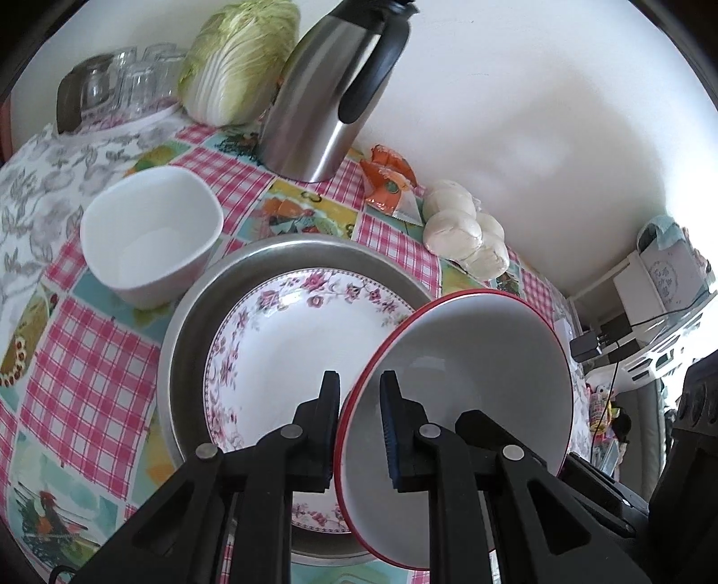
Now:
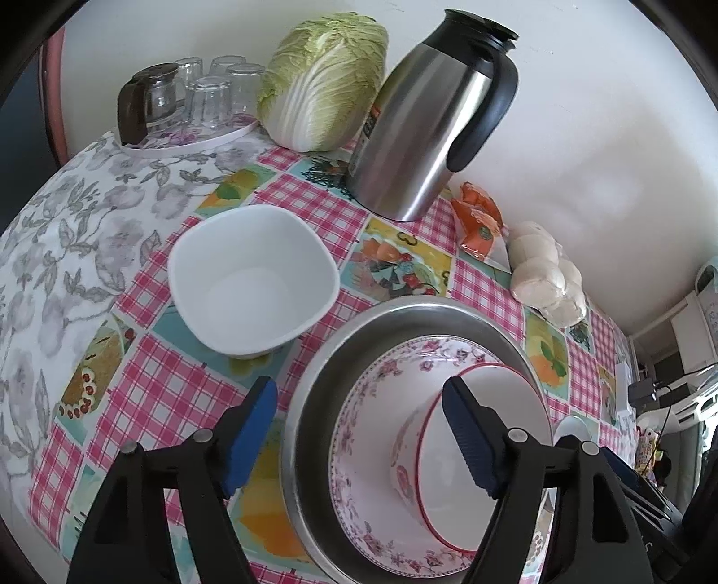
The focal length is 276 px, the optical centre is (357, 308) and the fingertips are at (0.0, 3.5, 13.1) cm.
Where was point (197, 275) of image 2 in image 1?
[107, 234]
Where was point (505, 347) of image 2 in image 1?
[403, 283]
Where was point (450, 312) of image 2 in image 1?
[337, 249]
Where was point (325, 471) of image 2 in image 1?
[200, 400]
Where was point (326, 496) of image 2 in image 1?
[202, 425]
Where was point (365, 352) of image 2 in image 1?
[243, 286]
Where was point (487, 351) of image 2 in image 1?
[381, 287]
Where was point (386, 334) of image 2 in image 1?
[267, 269]
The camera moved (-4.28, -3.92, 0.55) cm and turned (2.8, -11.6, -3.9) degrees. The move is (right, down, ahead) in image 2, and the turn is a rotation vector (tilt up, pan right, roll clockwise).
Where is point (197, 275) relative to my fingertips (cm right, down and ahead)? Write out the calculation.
Match in image 1: (107, 234)
Lens distortion: too large to triangulate
Depth by eye ≈ 18.2 cm
Right of the camera ≈ -12.1 cm
Down from the camera ≈ -2.5 cm
From the fingertips = (right, down, depth) - fingertips = (-12.1, -2.5, 18.2) - (0.0, 3.5, 13.1) = (-12.1, -6.0, 5.1) cm
Between the fingers? no
